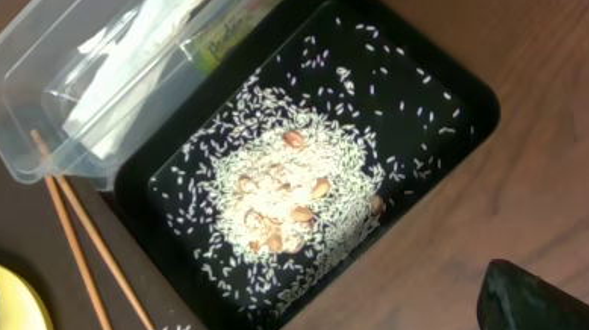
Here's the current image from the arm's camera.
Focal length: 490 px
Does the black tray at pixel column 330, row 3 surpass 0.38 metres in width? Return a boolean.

False

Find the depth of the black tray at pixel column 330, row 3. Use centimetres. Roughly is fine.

43 centimetres.

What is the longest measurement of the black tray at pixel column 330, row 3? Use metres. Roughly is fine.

0.29 metres.

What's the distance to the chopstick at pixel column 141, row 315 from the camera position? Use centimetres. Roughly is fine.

43 centimetres.

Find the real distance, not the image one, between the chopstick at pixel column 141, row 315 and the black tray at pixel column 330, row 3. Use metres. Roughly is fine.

0.32 metres.

